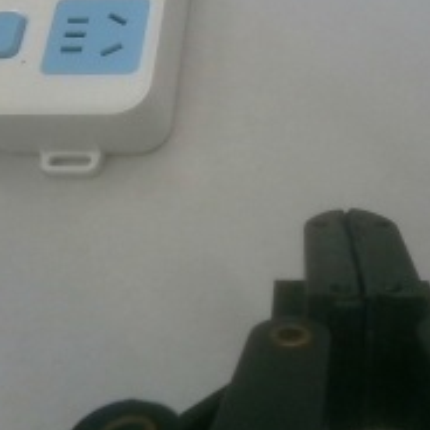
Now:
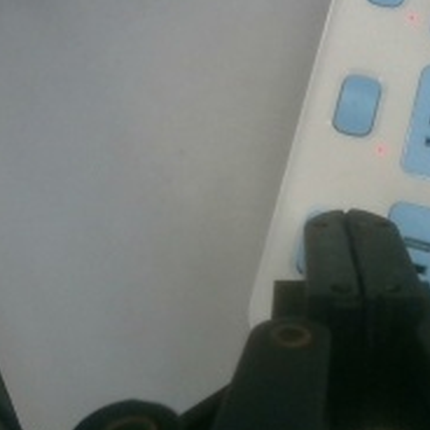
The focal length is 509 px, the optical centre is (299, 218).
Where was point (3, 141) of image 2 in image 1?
out of view
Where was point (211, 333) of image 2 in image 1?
out of view
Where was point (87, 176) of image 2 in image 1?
out of view
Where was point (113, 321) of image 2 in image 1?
out of view
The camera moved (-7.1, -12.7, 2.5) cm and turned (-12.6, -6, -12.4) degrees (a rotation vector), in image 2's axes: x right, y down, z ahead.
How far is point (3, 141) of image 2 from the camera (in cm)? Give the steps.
In image 1: out of view, so can't triangulate
Depth ≈ 18.3 cm
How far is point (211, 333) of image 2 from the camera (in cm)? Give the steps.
In image 1: out of view, so can't triangulate
Depth ≈ 16.6 cm
